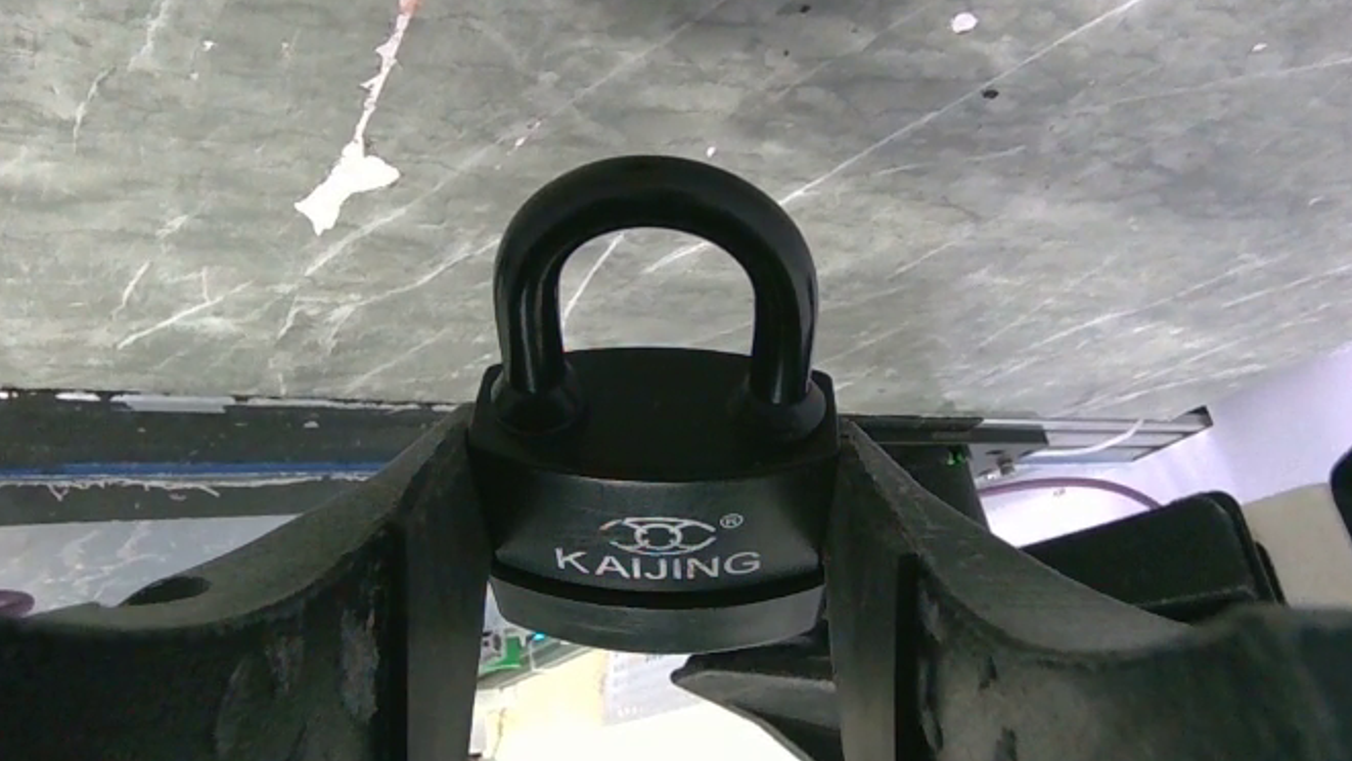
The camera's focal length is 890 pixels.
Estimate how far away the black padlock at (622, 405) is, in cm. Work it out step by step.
Real span ~ 5.4 cm
Endpoints: (477, 405), (833, 405)
Span in pixels = 833 - 477 = 356 px
Distance = focal length * real span / span in pixels = 890 * 5.4 / 356 = 13.5 cm
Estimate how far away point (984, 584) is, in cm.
7.9
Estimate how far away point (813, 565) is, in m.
0.140
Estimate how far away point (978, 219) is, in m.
0.296
